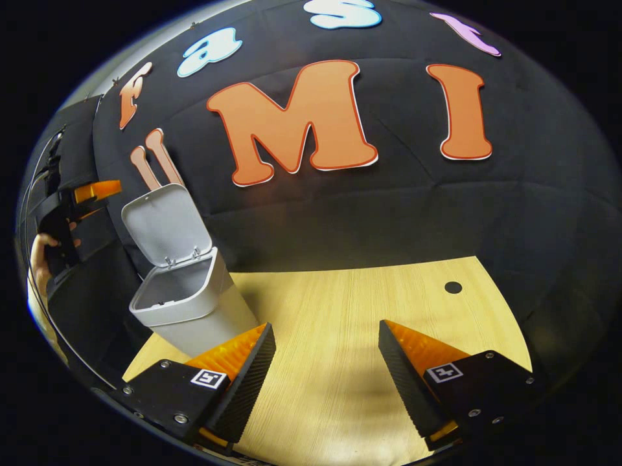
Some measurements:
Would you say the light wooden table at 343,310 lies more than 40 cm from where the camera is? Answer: Yep.
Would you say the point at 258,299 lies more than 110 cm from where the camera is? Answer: Nope.
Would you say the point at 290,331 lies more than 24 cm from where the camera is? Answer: Yep.
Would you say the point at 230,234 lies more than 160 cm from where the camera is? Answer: Nope.
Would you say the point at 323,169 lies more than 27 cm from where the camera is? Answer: Yep.
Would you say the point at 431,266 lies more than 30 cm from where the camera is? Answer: Yep.
